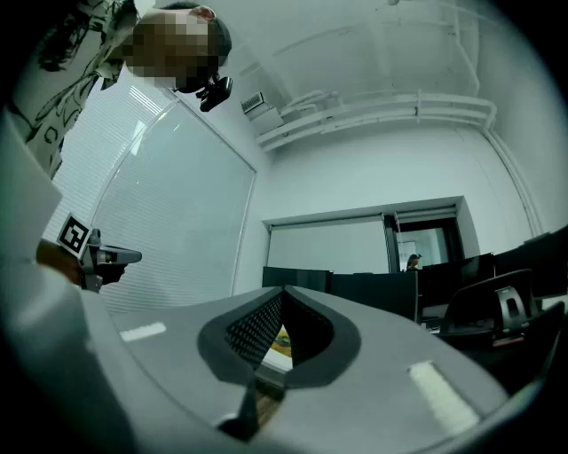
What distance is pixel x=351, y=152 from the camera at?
About 1327 mm
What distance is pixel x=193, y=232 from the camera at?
About 903 mm
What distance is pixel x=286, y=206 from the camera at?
About 1489 mm
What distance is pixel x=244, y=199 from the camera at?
About 1410 mm
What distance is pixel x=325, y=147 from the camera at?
About 1538 mm
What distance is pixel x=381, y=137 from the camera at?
About 1192 mm
